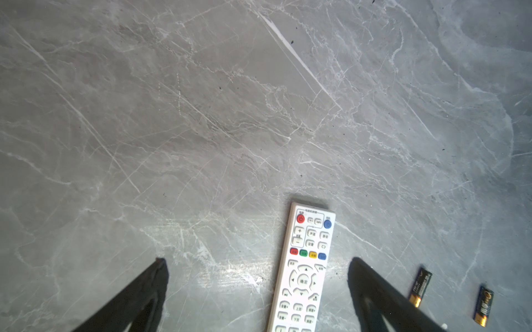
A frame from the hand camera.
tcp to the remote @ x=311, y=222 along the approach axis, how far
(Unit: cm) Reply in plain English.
About 8.9cm, forward only.

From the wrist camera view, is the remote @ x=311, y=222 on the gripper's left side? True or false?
False

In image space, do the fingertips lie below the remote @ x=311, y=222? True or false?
True.

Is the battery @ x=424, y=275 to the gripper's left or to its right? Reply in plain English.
Right!

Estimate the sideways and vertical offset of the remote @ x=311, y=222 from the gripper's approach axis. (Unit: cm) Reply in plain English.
It's 5.7cm to the right and 5.5cm down.

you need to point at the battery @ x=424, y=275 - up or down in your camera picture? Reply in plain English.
In the picture, down.

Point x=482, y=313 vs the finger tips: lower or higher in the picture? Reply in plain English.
In the picture, point x=482, y=313 appears lower than the finger tips.

